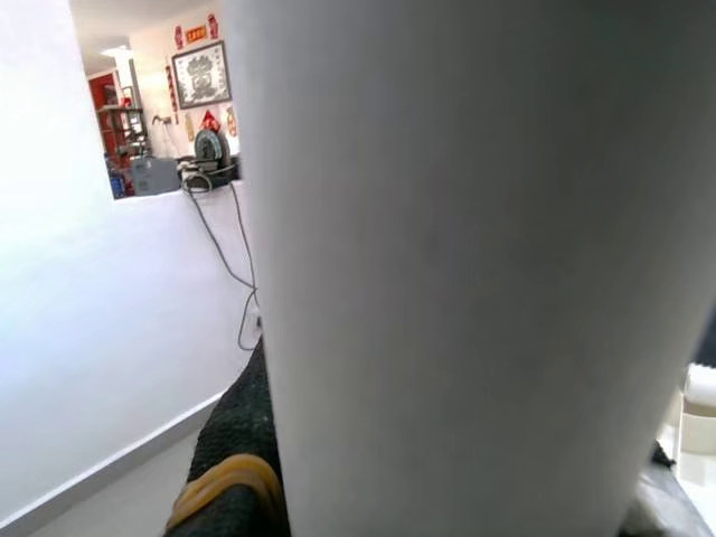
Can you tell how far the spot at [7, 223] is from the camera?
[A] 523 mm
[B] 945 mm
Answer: B
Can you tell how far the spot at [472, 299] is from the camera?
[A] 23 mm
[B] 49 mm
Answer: B
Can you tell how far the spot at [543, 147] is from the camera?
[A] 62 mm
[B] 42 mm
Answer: B
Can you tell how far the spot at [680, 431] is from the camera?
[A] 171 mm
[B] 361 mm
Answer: B
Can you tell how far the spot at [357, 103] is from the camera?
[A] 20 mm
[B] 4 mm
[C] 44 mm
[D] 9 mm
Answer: C
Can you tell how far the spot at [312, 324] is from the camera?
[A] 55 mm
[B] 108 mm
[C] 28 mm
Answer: A
